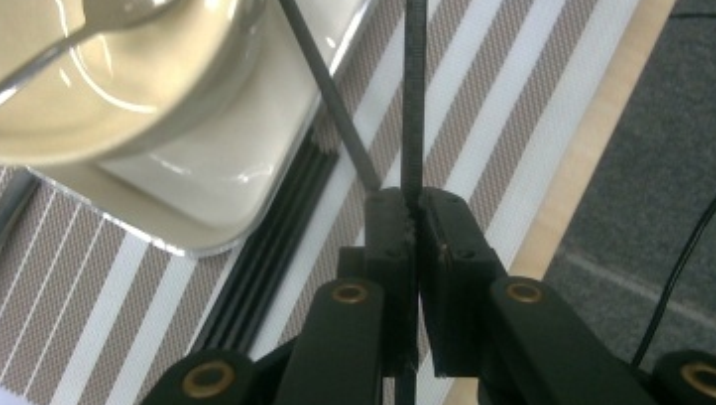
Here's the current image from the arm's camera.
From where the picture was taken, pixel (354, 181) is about 17.7 centimetres away.
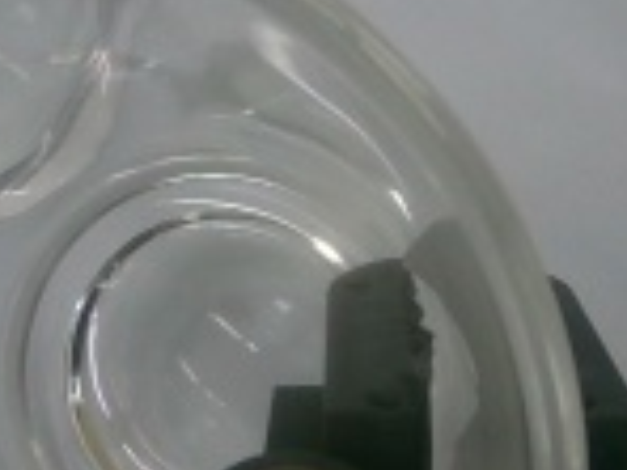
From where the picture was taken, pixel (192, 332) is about 13.7 centimetres away.
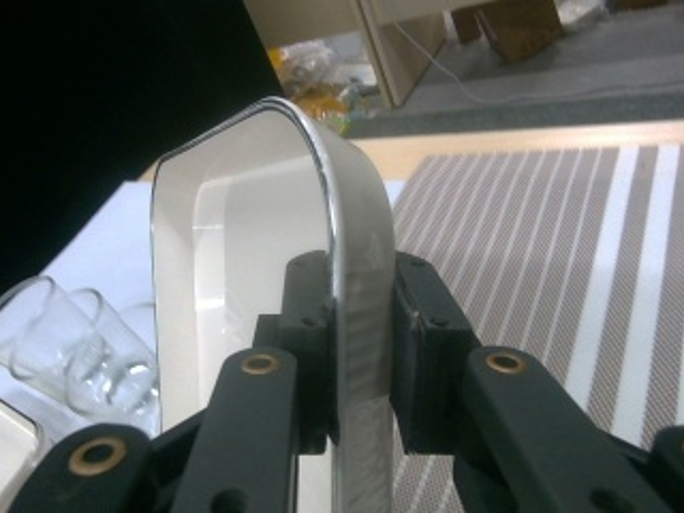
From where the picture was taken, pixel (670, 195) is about 29.8 centimetres away.
